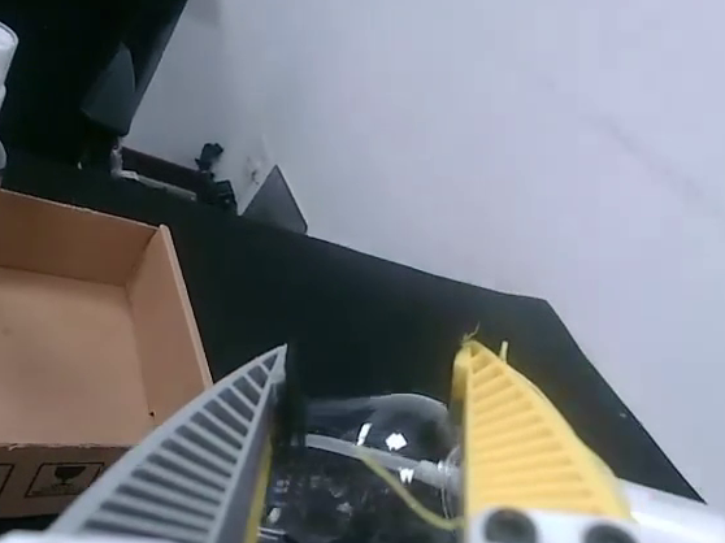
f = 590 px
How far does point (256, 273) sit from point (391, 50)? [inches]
28.5 inches
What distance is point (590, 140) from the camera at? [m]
0.742 metres
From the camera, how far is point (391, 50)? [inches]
40.9 inches
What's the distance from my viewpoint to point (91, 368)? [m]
0.305 metres
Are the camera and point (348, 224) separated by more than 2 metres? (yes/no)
no
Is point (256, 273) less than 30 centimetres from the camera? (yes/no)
no
